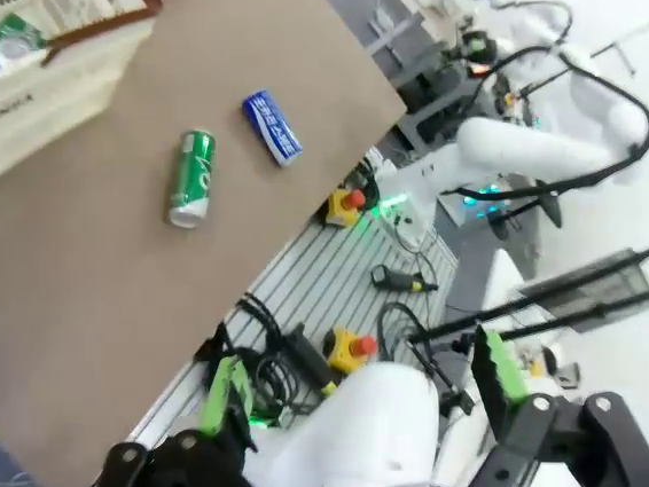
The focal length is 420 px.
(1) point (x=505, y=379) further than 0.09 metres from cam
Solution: Yes.
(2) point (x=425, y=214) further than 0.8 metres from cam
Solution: Yes.
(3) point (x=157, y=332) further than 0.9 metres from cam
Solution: No.
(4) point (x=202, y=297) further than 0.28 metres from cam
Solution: Yes.
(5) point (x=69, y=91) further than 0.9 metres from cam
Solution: No.
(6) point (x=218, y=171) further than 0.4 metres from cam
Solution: Yes.
